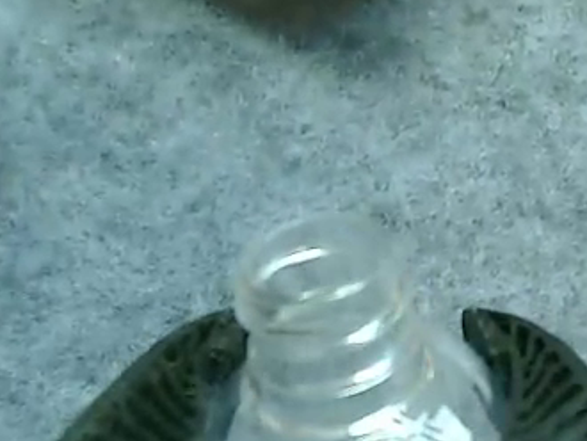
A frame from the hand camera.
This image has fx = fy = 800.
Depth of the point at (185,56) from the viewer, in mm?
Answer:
approximately 201 mm
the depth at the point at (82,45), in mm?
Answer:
approximately 200 mm
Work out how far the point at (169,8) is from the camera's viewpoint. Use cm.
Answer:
approximately 20.2 cm
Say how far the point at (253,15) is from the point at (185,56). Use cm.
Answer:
approximately 2.0 cm
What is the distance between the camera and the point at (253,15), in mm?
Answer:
approximately 203 mm
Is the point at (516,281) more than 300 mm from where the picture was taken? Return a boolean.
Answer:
false
